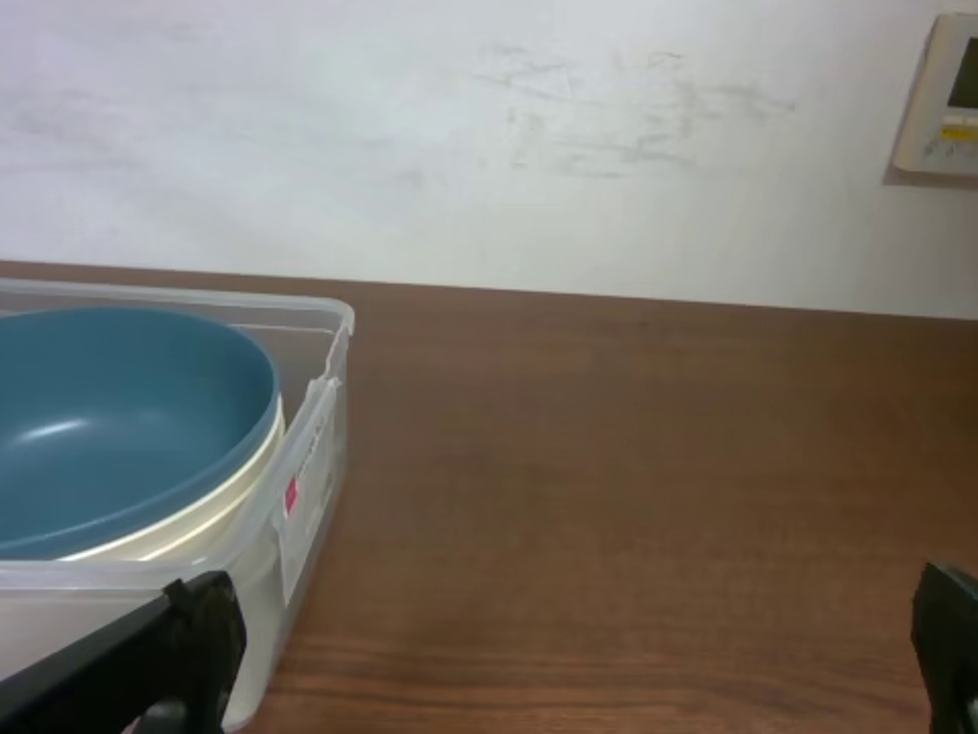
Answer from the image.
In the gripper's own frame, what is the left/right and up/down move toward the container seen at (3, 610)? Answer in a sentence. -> The sideways and vertical offset from the gripper's axis to the container seen at (3, 610) is 164 mm left and 74 mm down.
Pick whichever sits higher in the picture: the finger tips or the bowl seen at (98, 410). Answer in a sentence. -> In the picture, the bowl seen at (98, 410) appears higher than the finger tips.
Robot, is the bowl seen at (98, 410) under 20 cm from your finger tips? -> no
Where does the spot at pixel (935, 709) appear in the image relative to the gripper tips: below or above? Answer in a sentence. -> The spot at pixel (935, 709) appears below the gripper tips in the image.
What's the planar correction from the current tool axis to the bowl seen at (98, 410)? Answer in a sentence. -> The alignment correction needed for the bowl seen at (98, 410) in the gripper frame is 234 mm left and 87 mm down.
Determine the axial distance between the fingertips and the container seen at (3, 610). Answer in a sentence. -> The approach-axis offset between the TCP and the container seen at (3, 610) is 72 mm.
